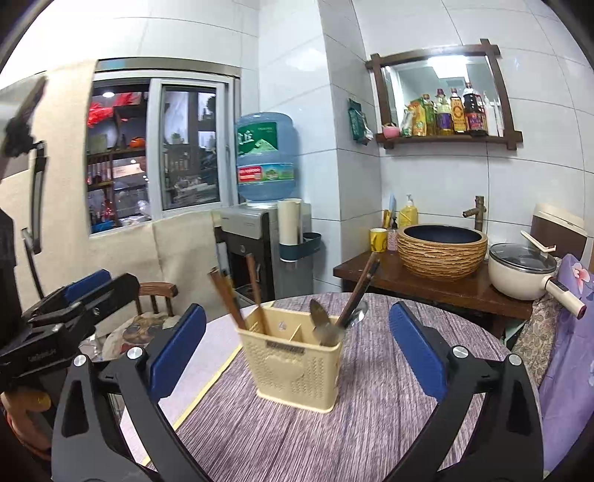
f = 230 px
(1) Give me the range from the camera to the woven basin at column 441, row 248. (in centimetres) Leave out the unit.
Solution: 61.6
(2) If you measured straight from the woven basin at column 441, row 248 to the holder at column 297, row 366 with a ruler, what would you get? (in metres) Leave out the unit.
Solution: 0.588
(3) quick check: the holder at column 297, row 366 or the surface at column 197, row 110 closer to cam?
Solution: holder at column 297, row 366
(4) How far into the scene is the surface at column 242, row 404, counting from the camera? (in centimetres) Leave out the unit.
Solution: 29.9
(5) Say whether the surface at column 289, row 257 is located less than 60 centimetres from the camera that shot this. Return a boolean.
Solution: False
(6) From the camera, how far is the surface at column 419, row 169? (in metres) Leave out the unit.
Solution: 0.974
